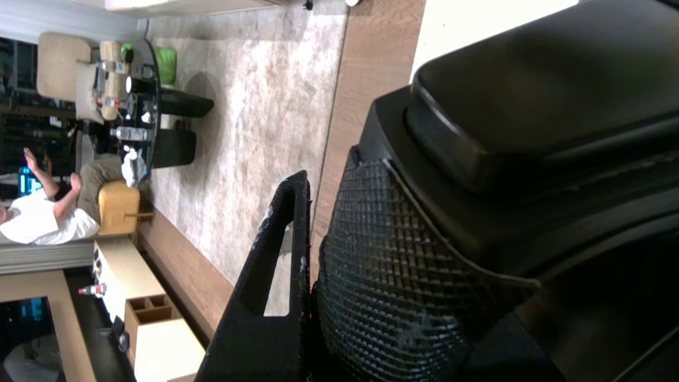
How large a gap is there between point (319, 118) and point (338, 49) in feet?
1.017

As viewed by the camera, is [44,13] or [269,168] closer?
[269,168]

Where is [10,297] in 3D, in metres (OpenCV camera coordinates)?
(-2.893, 0.931, 3.437)

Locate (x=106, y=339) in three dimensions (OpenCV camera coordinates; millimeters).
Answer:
(-1867, 1187, 3182)

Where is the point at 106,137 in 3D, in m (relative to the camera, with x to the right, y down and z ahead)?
(-2.567, -0.584, 4.436)

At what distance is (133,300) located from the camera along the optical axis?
116.83 inches

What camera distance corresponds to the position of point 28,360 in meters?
2.806

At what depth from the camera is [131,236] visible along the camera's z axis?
13.553 ft

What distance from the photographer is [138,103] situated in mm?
2455

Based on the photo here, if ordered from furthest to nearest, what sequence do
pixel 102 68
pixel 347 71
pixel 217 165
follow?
pixel 102 68 > pixel 217 165 > pixel 347 71

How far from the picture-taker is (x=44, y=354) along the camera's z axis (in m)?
2.897

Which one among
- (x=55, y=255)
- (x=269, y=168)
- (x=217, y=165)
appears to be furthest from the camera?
(x=55, y=255)

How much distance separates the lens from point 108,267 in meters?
3.372

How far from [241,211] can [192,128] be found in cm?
96.4

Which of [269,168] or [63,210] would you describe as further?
[63,210]

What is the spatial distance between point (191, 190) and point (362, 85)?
73.77 inches

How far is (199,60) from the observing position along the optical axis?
116.18 inches

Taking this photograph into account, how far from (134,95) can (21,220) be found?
151.6 cm

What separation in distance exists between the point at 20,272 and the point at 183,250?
78.78 inches

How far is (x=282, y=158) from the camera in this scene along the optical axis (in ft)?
7.053

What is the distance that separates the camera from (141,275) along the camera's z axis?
335.3 centimetres

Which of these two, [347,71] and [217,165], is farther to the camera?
[217,165]

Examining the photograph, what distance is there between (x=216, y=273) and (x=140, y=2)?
5.887 ft
